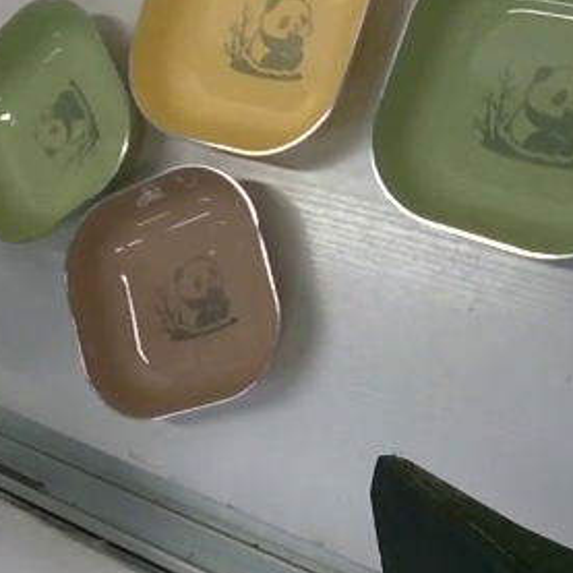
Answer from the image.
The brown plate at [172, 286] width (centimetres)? around 13.0 cm
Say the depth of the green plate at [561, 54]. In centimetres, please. around 40.1 cm
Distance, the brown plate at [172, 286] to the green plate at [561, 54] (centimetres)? around 25.2 cm
